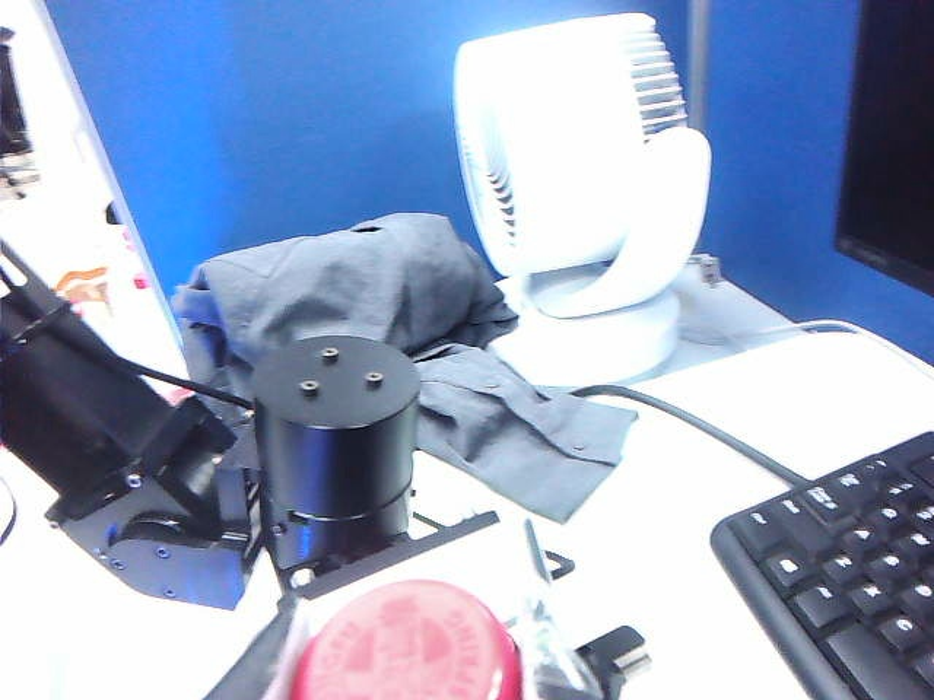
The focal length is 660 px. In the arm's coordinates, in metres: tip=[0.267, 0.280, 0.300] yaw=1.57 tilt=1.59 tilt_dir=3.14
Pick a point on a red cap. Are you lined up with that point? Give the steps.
Red cap: at (416, 640)
Where the gripper would land if lowered straight down: (413, 605)
Gap right in the image ~ 0.001 m
Gap up in the image ~ -0.006 m
Image right, in the arm's axes = (cos(yaw), sin(yaw)) = (cos(1.57), sin(1.57)) = (0.001, 1.000)
Image up, in the arm's axes = (-sin(yaw), cos(yaw)) = (-1.000, 0.001)
Move = gap right * image right + gap up * image up = 0.001 * (0.001, 1.000) + (-0.006) * (-1.000, 0.001) = (0.006, 0.001) m
Target = tip + move = (0.267, 0.280) + (0.006, 0.001) = (0.273, 0.281) m
Distance to move = sqrt(0.006**2 + 0.001**2) = 0.006 m
Lined up (within 0.02 m)? 0.006 < 0.02, so yes
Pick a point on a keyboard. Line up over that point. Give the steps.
Keyboard: at (828, 560)
Where the gripper would land if lowered straight down: (413, 605)
Gap right in the image ~ 0.162 m
Gap up in the image ~ 0.175 m
Image right, in the arm's axes = (cos(yaw), sin(yaw)) = (cos(1.57), sin(1.57)) = (0.001, 1.000)
Image up, in the arm's axes = (-sin(yaw), cos(yaw)) = (-1.000, 0.001)
Move = gap right * image right + gap up * image up = 0.162 * (0.001, 1.000) + 0.175 * (-1.000, 0.001) = (-0.175, 0.162) m
Target = tip + move = (0.267, 0.280) + (-0.175, 0.162) = (0.092, 0.442) m
Distance to move = sqrt((-0.175)**2 + 0.162**2) = 0.238 m
Lined up to begin with (within 0.02 m)? 0.238 >= 0.02, so no
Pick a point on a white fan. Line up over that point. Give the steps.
White fan: at (585, 168)
Where the gripper would land if lowered straight down: (413, 605)
Gap right in the image ~ 0.075 m
Gap up in the image ~ 0.424 m
Image right, in the arm's axes = (cos(yaw), sin(yaw)) = (cos(1.57), sin(1.57)) = (0.001, 1.000)
Image up, in the arm's axes = (-sin(yaw), cos(yaw)) = (-1.000, 0.001)
Move = gap right * image right + gap up * image up = 0.075 * (0.001, 1.000) + 0.424 * (-1.000, 0.001) = (-0.424, 0.075) m
Target = tip + move = (0.267, 0.280) + (-0.424, 0.075) = (-0.157, 0.355) m
Distance to move = sqrt((-0.424)**2 + 0.075**2) = 0.431 m
Lined up to begin with (within 0.02 m)? 0.431 >= 0.02, so no
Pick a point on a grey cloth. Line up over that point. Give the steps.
Grey cloth: at (397, 280)
Where the gripper would land if lowered straight down: (413, 605)
Gap right in the image ~ -0.073 m
Gap up in the image ~ 0.397 m
Image right, in the arm's axes = (cos(yaw), sin(yaw)) = (cos(1.57), sin(1.57)) = (0.001, 1.000)
Image up, in the arm's axes = (-sin(yaw), cos(yaw)) = (-1.000, 0.001)
Move = gap right * image right + gap up * image up = -0.073 * (0.001, 1.000) + 0.397 * (-1.000, 0.001) = (-0.397, -0.073) m
Target = tip + move = (0.267, 0.280) + (-0.397, -0.073) = (-0.130, 0.207) m
Distance to move = sqrt((-0.397)**2 + (-0.073)**2) = 0.404 m
Lined up to begin with (within 0.02 m)? 0.404 >= 0.02, so no
